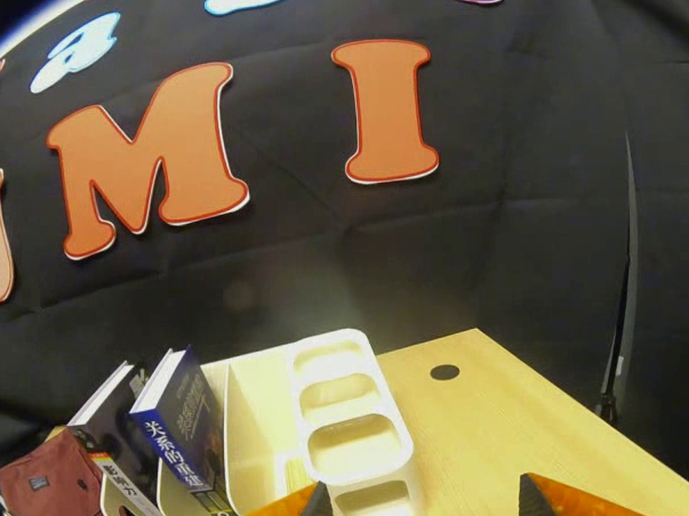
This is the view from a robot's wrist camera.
Q1. Please estimate how far pixel (543, 102) lies from the bookshelf at pixel (349, 430).
A1. approx. 740 mm

Q2. does the bookshelf at pixel (349, 430) sit further than 190 mm away from the lens
Answer yes or no.
A2. yes

Q3. What distance separates pixel (160, 472) from the camera?
A3. approx. 290 mm

Q4. Depth estimate for pixel (433, 268), please.
A4. approx. 703 mm

